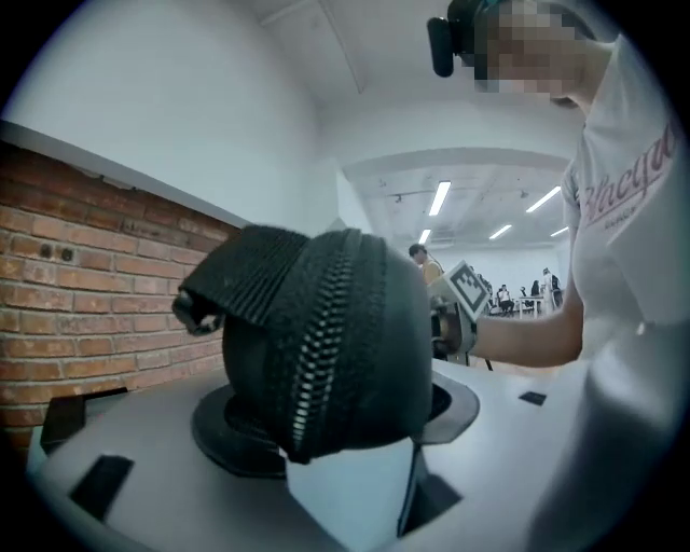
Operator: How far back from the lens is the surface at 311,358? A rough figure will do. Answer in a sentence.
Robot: The camera sees the surface at 311,358 at a depth of 4 cm.
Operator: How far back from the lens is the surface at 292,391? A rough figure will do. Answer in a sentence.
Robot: The camera sees the surface at 292,391 at a depth of 4 cm.
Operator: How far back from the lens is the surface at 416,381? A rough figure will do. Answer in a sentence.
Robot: The camera sees the surface at 416,381 at a depth of 4 cm.
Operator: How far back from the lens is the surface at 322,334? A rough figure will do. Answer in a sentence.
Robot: The camera sees the surface at 322,334 at a depth of 4 cm.
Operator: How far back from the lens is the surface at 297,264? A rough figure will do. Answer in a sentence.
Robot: The camera sees the surface at 297,264 at a depth of 5 cm.
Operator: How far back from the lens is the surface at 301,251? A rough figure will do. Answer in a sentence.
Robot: The camera sees the surface at 301,251 at a depth of 6 cm.
